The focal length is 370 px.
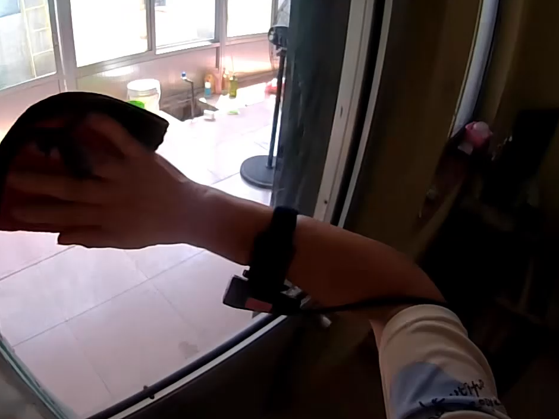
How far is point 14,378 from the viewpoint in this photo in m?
0.505

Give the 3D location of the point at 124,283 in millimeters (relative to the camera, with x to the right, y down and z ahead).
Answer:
(-792, 392, 1756)

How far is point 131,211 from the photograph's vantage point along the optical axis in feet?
0.902

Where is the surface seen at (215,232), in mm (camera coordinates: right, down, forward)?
(-55, 20, 311)

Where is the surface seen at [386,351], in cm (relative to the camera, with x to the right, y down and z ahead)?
(9.3, 11.7, 28.3)

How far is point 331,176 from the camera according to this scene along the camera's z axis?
69.9 cm

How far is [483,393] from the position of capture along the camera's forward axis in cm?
20.9

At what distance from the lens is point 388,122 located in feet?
1.772

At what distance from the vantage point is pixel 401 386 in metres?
0.244

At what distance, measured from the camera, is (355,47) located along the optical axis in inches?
20.89

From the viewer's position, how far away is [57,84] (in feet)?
9.183

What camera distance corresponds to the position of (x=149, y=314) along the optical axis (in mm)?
1633
